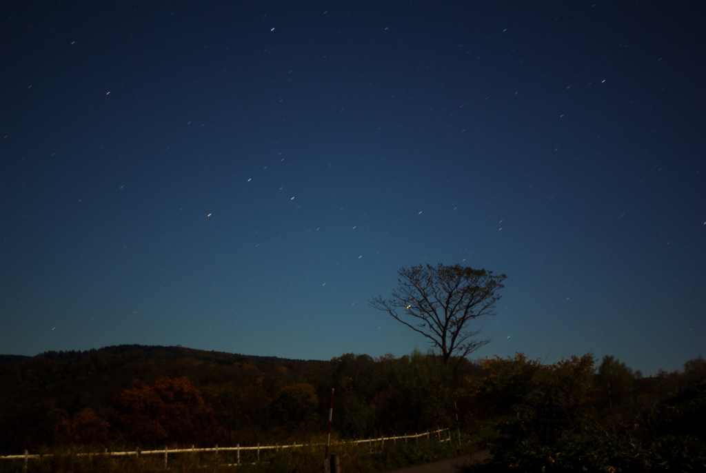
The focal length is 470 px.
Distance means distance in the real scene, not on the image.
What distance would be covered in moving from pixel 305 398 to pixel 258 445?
90.5 ft

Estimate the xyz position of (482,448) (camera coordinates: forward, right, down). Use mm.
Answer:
(21250, 5889, 9607)

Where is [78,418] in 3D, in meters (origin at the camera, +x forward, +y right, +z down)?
(24.11, -14.13, 9.34)

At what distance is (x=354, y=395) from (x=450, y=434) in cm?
939

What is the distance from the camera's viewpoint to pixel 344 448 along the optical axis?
14.1 meters

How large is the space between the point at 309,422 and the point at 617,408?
22.6m

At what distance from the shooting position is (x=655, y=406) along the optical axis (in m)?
15.5

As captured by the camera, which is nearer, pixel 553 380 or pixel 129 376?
pixel 553 380

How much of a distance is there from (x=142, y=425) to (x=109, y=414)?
3759mm

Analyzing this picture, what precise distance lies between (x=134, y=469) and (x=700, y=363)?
144 feet

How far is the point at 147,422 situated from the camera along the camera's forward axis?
79.7ft

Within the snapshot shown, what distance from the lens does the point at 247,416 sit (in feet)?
118

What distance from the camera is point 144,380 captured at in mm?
39906

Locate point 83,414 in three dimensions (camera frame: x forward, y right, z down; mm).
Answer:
(24344, -14012, 9216)

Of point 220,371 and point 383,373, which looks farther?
point 220,371

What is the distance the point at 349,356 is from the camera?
41.4m

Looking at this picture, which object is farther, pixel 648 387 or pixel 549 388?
pixel 648 387

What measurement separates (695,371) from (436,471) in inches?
1111

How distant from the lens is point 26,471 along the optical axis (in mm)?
8109

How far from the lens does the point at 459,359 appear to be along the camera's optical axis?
33.3 m

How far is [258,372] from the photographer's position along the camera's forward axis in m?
53.4

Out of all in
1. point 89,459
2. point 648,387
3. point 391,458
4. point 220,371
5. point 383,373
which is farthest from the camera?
point 648,387

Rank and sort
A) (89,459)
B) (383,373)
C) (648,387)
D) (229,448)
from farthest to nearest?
(648,387) → (383,373) → (229,448) → (89,459)
